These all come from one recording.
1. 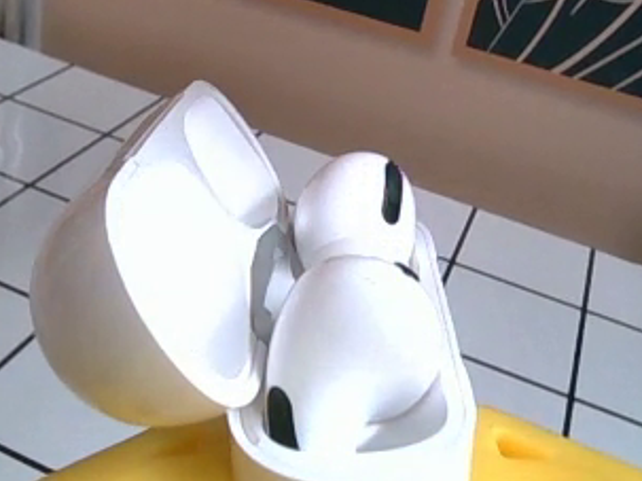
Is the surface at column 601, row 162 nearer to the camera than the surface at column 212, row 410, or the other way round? surface at column 212, row 410
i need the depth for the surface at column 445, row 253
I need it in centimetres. 63.7
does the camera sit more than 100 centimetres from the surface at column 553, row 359 no
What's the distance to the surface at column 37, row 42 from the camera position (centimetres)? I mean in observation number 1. 85.0
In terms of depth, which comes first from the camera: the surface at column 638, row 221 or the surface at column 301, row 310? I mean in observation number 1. surface at column 301, row 310
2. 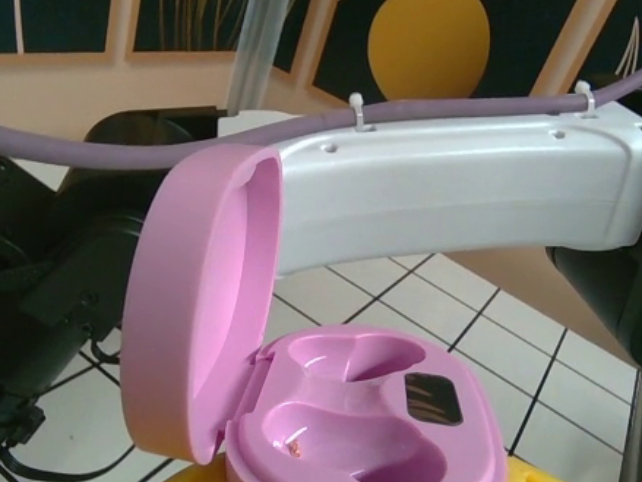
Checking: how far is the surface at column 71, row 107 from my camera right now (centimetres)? 70.9
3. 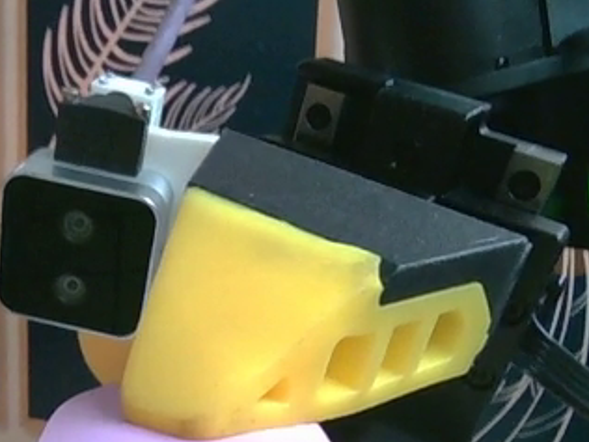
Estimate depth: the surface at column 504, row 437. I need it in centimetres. 71.3
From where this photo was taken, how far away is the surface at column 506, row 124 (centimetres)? 23.2
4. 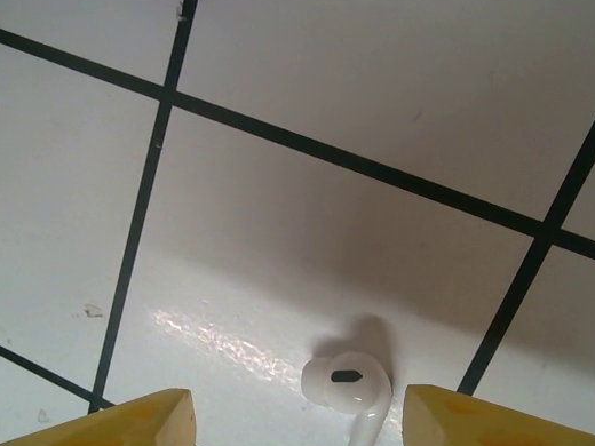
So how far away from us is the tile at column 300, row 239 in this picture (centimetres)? 11.8
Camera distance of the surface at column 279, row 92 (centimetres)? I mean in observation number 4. 11.3
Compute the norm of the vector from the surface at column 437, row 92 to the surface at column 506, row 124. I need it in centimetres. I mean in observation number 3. 7.6
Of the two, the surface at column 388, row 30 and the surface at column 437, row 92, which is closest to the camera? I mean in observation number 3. surface at column 437, row 92
